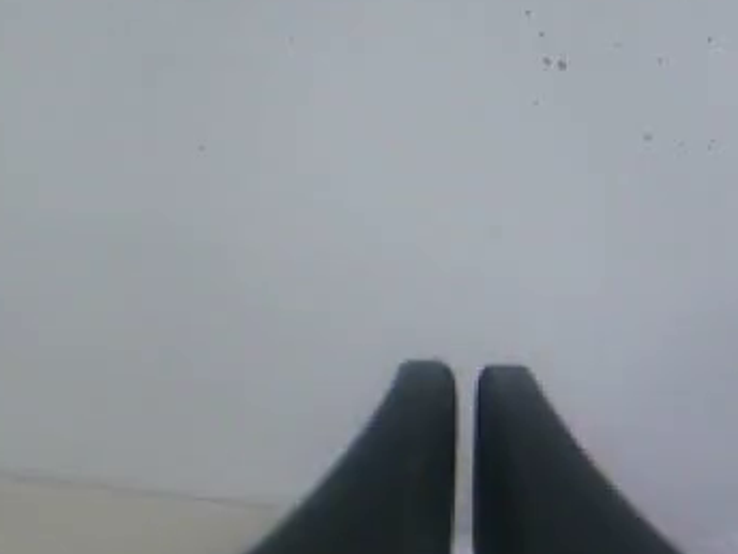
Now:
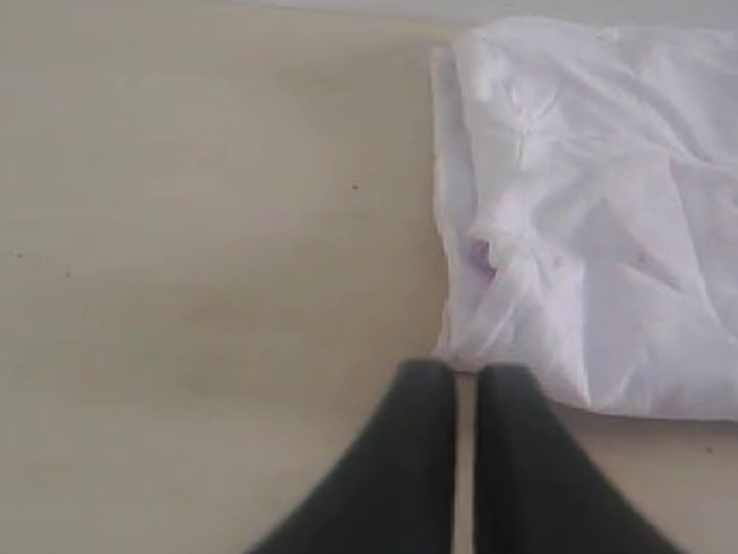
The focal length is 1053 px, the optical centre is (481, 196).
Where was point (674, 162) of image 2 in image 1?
out of view
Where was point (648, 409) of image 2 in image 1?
out of view
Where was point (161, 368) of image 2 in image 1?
out of view
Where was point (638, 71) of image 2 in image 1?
out of view
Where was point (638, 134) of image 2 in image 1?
out of view
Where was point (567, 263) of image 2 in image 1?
out of view
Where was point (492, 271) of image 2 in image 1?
out of view
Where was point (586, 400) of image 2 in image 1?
out of view
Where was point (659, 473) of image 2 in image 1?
out of view
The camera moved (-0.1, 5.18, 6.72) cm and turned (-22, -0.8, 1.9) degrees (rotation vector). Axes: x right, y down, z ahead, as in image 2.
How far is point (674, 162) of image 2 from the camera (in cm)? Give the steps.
In image 1: out of view, so can't triangulate
Depth: about 51.2 cm
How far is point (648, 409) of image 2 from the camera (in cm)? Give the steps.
In image 1: out of view, so can't triangulate
Depth: about 37.7 cm
